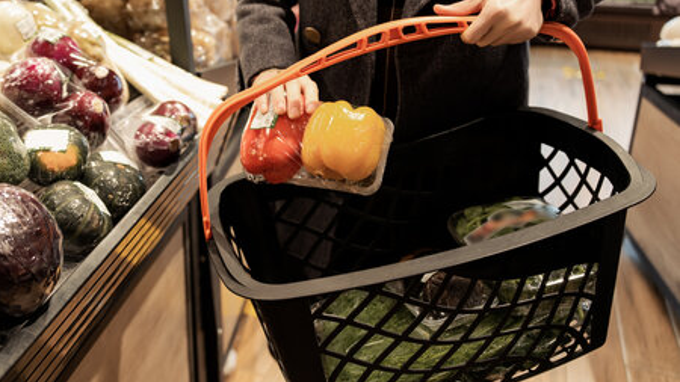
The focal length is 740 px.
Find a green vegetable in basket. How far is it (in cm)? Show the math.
Position in the image: (499, 219)
Endpoints: (449, 230), (555, 207)
Size in the image = √((555 − 449)² + (230 − 207)²) = 108 px
Real size ≈ 12.6 cm
Distance = focal length × real size ÷ size in the image = 740 × 12.6 ÷ 108 = 86.3 cm
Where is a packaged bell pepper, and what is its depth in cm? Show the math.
Position in the image: (319, 148)
Endpoints: (241, 148), (387, 148)
Size in the image = 387 − 241 = 146 px
Real size ≈ 15.9 cm
Distance = focal length × real size ÷ size in the image = 740 × 15.9 ÷ 146 = 80.6 cm
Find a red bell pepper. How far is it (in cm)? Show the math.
Position in the image: (272, 145)
Endpoints: (263, 178), (283, 115)
Size in the image = √((283 − 263)² + (178 − 115)²) = 66 px
Real size ≈ 7.4 cm
Distance = focal length × real size ÷ size in the image = 740 × 7.4 ÷ 66 = 83.0 cm
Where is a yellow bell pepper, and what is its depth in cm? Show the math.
Position in the image: (342, 142)
Endpoints: (302, 159), (384, 124)
Size in the image = √((384 − 302)² + (159 − 124)²) = 89 px
Real size ≈ 9.4 cm
Distance = focal length × real size ÷ size in the image = 740 × 9.4 ÷ 89 = 78.2 cm
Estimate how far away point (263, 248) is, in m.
0.914
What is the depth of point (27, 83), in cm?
111.6
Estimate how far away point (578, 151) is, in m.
0.883
